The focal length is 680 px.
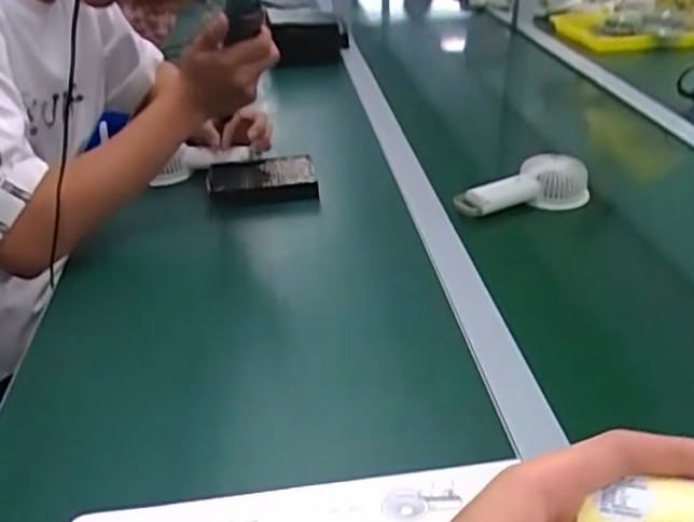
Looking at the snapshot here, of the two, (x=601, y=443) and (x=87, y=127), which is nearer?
(x=601, y=443)

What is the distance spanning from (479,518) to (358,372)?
70.3 centimetres

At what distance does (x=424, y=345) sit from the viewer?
3.163ft

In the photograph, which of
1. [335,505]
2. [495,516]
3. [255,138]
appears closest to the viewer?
[495,516]

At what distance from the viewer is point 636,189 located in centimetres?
145.5

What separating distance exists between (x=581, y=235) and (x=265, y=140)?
951 mm

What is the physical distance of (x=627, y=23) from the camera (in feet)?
4.286

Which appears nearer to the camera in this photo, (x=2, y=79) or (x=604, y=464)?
(x=604, y=464)

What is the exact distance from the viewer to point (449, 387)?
0.988 m

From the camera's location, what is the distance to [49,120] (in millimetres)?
899

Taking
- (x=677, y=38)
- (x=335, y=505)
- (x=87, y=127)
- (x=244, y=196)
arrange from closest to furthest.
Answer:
(x=335, y=505)
(x=244, y=196)
(x=87, y=127)
(x=677, y=38)

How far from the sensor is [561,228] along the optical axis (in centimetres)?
158.9

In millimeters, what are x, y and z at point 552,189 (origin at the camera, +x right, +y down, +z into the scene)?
(239, -83, 788)

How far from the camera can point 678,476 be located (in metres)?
0.271

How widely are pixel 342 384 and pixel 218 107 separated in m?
0.427

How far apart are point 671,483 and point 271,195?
0.645 m

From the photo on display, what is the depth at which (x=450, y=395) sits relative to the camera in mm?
989

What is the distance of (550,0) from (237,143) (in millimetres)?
749

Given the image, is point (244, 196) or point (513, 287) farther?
point (513, 287)

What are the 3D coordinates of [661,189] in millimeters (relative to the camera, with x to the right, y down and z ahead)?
(660, -150, 1423)

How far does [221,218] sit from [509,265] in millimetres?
1031

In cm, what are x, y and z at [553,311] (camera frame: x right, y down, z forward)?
(55.7, 13.5, 183.1)

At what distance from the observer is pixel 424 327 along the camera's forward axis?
0.952m
